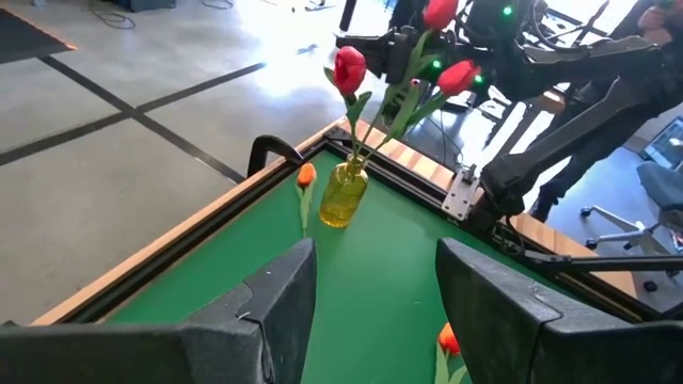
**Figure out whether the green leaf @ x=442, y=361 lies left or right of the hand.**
right

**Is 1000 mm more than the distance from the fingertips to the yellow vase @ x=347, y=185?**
yes

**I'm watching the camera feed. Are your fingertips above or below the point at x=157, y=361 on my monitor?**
above

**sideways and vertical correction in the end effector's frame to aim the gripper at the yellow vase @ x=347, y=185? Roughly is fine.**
left: 1 cm and down: 12 cm

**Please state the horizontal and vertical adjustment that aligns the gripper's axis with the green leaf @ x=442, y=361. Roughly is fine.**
right: 12 cm and down: 31 cm

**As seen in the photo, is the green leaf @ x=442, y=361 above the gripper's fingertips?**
no

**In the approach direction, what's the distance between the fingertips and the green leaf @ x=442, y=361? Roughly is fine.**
approximately 26 cm

